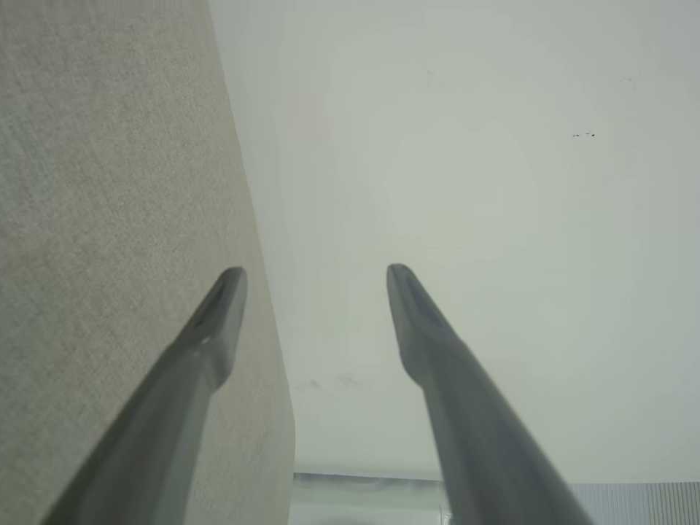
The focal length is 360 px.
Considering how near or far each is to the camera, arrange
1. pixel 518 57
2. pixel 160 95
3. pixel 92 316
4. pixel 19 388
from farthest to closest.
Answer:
pixel 518 57, pixel 160 95, pixel 92 316, pixel 19 388

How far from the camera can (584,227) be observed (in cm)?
64.8

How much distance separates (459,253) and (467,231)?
0.049 metres

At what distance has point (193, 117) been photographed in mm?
246

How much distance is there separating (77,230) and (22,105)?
5.2cm

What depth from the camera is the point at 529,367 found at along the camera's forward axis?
0.834 meters

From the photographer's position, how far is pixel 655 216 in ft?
2.068

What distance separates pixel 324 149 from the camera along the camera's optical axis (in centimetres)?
59.8

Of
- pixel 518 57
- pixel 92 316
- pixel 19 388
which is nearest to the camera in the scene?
pixel 19 388

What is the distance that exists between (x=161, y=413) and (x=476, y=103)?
608 millimetres

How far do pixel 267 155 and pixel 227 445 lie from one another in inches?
18.09

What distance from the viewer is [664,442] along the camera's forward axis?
92.2 centimetres

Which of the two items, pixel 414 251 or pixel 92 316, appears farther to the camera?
pixel 414 251

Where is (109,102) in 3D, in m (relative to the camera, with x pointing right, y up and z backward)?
(-0.118, 0.079, -0.163)

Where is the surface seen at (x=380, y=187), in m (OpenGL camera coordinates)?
(0.055, 0.136, -0.635)

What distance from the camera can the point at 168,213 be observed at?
0.704ft

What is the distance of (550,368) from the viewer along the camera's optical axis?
0.836 meters

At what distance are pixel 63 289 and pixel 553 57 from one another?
2.108 feet

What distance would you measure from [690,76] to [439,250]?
17.94 inches

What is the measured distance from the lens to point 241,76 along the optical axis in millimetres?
534

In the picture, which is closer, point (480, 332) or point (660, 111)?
point (660, 111)

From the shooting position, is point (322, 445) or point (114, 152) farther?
point (322, 445)

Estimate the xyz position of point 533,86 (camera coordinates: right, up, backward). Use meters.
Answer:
(0.279, 0.268, -0.537)
